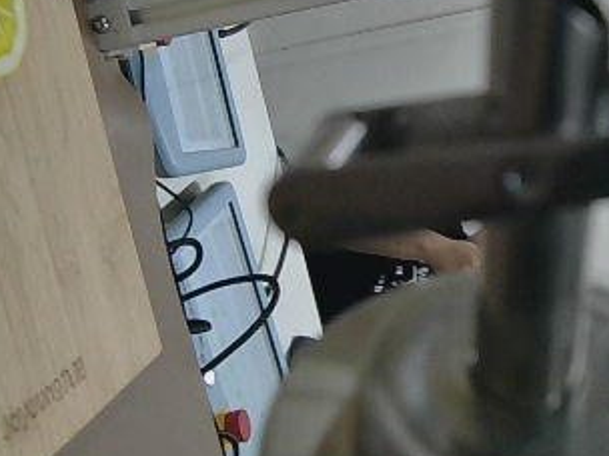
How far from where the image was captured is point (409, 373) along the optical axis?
6.78 inches

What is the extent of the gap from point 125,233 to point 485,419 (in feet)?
1.20

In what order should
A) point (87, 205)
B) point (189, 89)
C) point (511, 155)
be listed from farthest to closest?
1. point (189, 89)
2. point (87, 205)
3. point (511, 155)

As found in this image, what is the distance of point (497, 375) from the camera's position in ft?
0.52

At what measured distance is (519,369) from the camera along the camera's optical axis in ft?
0.51

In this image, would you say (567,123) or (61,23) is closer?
(567,123)

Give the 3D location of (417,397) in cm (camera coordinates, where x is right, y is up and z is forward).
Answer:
(2.0, -3.1, 16.7)

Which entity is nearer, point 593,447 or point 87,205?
point 593,447

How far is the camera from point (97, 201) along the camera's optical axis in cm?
48.0

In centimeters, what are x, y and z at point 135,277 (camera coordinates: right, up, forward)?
(-8.9, -2.6, 50.8)

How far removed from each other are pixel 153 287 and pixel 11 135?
16.6cm

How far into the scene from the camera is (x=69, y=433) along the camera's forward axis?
0.42 m

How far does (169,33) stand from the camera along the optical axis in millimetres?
532

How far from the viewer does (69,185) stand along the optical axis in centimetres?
45.5

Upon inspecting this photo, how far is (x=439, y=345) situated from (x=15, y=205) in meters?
0.28

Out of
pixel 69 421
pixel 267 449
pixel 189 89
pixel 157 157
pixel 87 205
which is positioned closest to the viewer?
pixel 267 449

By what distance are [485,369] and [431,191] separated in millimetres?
38

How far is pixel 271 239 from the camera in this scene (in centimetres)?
118.3

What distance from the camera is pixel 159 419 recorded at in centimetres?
54.0

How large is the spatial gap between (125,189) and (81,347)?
12.4 cm

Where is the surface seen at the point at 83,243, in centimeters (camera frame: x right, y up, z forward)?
(-10.5, -0.7, 45.9)

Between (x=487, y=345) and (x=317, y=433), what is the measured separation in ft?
0.13

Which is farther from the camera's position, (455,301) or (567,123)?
(455,301)
